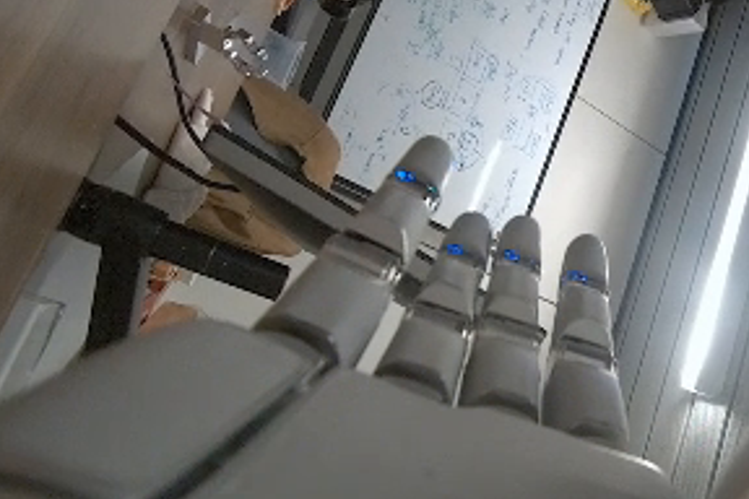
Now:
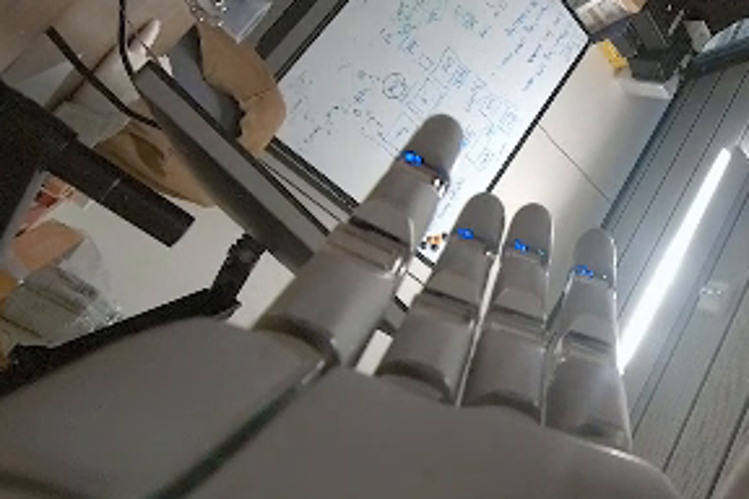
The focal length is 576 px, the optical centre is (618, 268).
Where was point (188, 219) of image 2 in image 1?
[284, 269]
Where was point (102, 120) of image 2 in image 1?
[185, 198]
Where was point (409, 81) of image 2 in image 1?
[445, 86]
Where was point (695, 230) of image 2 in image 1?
out of view
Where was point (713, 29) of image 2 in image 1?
out of view
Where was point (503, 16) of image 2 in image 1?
out of view
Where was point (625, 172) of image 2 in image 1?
[672, 120]
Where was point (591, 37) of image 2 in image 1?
out of view
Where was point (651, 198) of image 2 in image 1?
[704, 139]
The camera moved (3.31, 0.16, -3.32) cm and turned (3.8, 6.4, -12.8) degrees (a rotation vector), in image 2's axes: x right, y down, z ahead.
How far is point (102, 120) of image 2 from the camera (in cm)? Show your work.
Same point in image 1: (185, 198)
Lens distortion: small, but non-square pixels can throw off triangulation
Depth ≈ 84.4 cm
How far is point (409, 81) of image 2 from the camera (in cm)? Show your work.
Same point in image 1: (445, 86)
Lens distortion: small, but non-square pixels can throw off triangulation
Depth ≈ 206.8 cm
